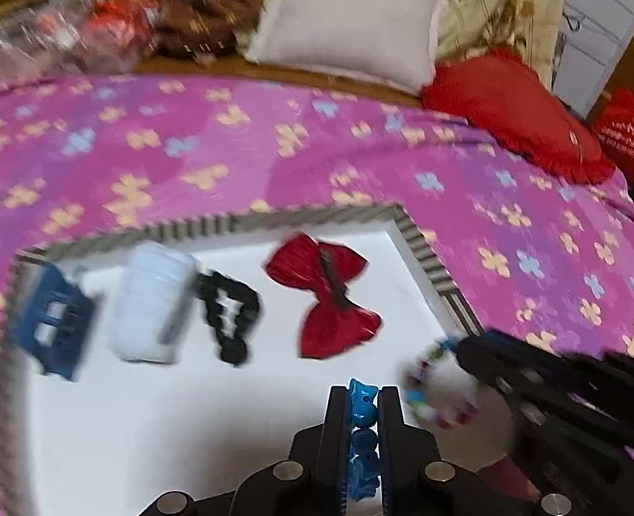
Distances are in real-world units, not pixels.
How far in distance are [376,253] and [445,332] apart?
9.2cm

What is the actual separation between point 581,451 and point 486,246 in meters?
0.316

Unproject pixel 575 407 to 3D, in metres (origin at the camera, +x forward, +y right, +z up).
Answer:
(0.099, 0.088, -0.050)

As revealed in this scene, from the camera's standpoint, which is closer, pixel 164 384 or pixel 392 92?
pixel 164 384

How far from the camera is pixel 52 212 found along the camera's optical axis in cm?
30.0

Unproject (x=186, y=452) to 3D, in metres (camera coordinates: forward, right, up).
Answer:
(0.190, -0.080, -0.110)

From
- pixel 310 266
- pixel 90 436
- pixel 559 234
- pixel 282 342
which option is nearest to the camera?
pixel 90 436

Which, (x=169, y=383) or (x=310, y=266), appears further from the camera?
(x=310, y=266)

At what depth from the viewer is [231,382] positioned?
226mm

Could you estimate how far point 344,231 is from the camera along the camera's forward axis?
32.7 cm

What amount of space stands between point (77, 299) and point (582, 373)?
29.5 centimetres

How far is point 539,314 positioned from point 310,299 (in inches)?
8.87

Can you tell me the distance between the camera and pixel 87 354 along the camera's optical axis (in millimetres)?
216

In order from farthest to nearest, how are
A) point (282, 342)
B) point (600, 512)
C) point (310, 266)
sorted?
point (310, 266) > point (282, 342) > point (600, 512)

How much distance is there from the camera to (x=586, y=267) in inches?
15.49

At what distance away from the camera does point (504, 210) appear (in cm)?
43.4

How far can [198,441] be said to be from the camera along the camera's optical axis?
0.196 m

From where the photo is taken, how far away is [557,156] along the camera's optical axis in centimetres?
56.1

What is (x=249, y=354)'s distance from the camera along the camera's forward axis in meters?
0.241

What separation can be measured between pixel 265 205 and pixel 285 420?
0.198 metres

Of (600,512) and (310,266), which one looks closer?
(600,512)

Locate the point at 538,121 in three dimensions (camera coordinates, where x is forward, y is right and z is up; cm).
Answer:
(58.0, 39.8, 26.8)

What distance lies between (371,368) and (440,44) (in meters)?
0.863
